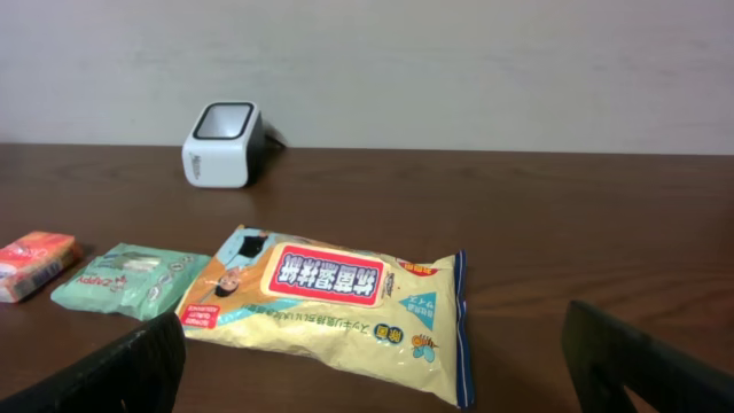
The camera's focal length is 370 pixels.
Starting at the yellow pack and applying the offset to the mint-green packet @ 133,281 twice, on which side of the mint-green packet @ 133,281 do you land, right or left?
Left.

In image pixel coordinates, with x growing rightward, does the yellow pack have a larger x value than the mint-green packet @ 133,281?
Yes.

